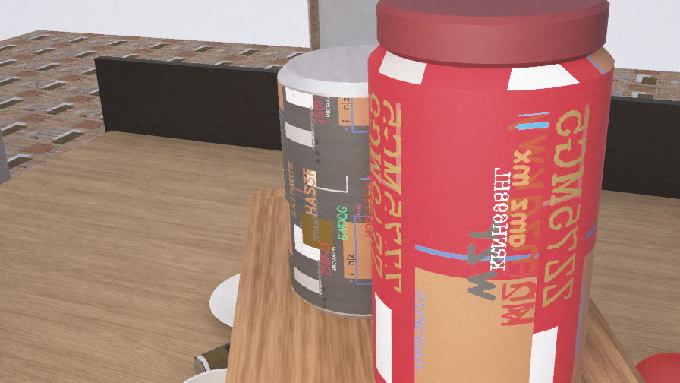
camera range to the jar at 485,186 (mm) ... 239
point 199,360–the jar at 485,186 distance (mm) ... 588
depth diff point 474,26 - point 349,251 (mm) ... -118
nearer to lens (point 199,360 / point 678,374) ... point 678,374
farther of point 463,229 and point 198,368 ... point 198,368
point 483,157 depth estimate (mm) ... 236
